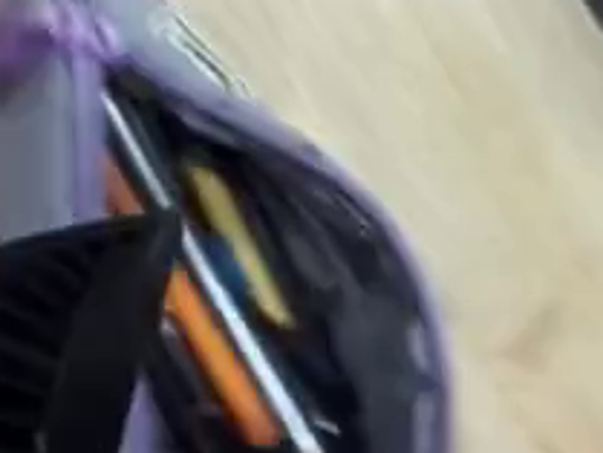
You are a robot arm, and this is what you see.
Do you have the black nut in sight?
No.
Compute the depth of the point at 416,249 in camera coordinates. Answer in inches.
16.6 inches.
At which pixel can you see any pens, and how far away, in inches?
206,330, 13.8 inches
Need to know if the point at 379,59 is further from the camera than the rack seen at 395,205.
I can't answer that: there isn't a rack in the photo.
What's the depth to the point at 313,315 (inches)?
14.5 inches.
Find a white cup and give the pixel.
I can't tell, because I don't see any white cup.
